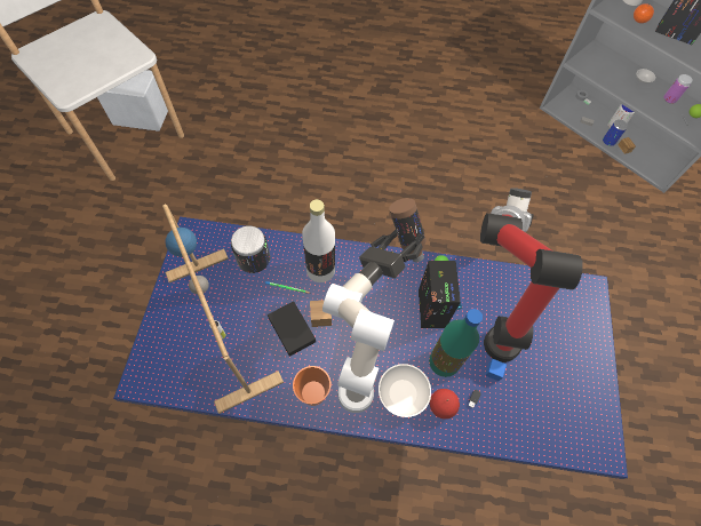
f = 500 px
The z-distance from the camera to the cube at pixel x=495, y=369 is 1170 mm.
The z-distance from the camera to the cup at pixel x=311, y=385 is 1174 mm.
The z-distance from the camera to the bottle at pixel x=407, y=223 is 1118 mm.
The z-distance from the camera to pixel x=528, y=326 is 1074 mm.
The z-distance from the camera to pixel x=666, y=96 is 2218 mm.
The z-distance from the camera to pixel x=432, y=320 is 1206 mm.
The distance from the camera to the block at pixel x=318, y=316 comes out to 1206 mm.
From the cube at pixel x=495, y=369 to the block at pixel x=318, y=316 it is 439 mm.
